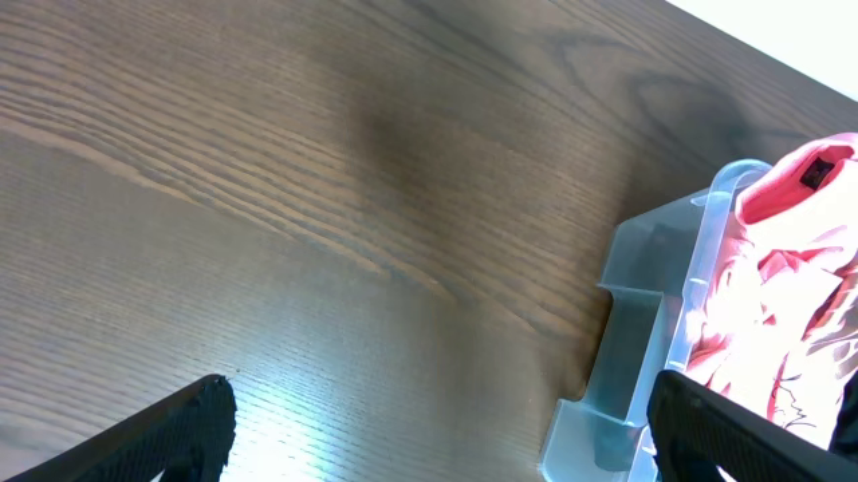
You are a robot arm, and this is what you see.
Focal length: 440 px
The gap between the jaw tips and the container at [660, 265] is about 27.7 centimetres.
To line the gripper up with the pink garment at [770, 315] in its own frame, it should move 20.2 centimetres right and 8.0 centimetres down.
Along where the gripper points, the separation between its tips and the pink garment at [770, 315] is 14.1 centimetres.
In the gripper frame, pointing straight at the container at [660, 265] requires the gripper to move down.
